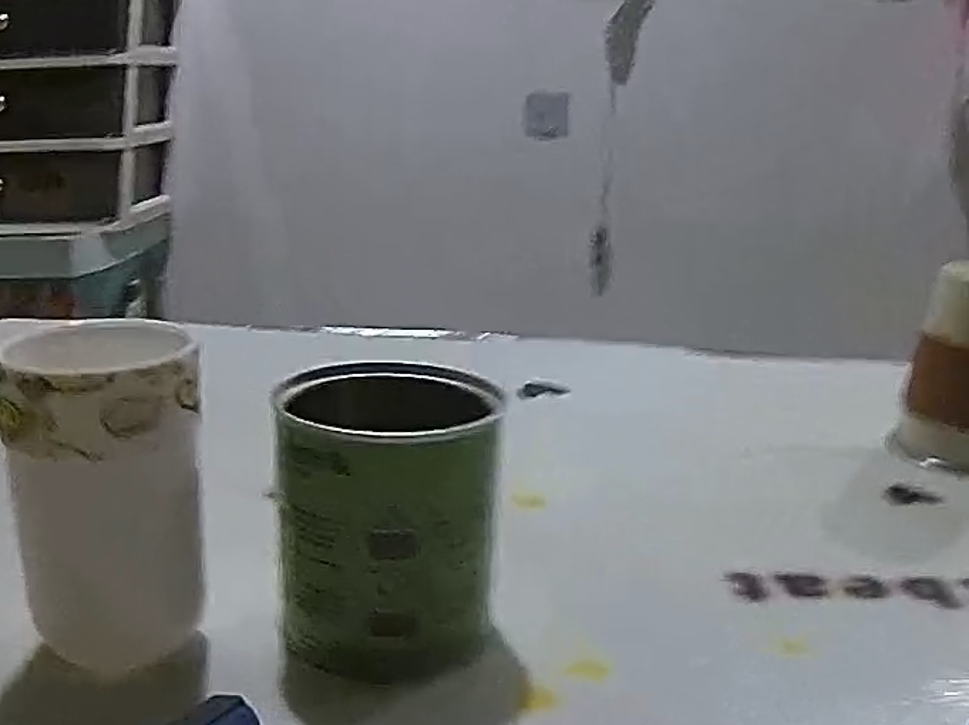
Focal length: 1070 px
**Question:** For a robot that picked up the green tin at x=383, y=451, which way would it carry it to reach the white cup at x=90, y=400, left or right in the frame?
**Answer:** left

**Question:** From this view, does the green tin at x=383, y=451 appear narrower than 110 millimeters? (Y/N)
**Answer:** Y.

